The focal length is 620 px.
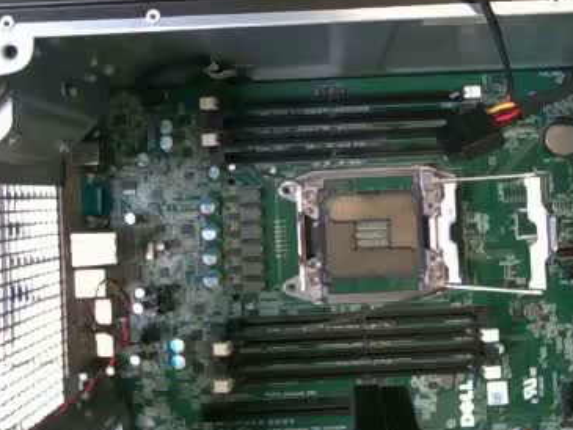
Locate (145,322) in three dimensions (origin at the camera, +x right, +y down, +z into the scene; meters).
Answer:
(-0.081, 0.061, 0.368)

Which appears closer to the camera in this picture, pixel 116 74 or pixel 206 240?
pixel 116 74

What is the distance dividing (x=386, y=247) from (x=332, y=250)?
3.2 cm

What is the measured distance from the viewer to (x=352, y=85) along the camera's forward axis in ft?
1.164

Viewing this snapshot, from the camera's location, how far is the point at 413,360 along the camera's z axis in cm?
35.6

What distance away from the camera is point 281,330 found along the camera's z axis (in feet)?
1.185

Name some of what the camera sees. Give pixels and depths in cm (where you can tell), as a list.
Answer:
- black cable (487,24)
- green motherboard (547,308): 35.0 cm

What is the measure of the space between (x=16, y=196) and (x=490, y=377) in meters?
0.267

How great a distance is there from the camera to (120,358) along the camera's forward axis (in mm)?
369

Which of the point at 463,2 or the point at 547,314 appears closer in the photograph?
the point at 463,2

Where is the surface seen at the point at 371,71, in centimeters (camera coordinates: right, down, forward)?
(4.8, -8.1, 34.2)

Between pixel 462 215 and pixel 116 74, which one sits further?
pixel 462 215

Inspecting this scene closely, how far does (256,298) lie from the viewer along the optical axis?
0.364 metres

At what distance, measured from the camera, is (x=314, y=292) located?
0.360m

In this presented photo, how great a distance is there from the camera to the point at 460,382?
35.6 centimetres

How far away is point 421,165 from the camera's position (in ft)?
1.158

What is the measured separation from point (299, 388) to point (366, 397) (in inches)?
9.08

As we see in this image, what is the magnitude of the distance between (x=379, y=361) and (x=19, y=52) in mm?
246
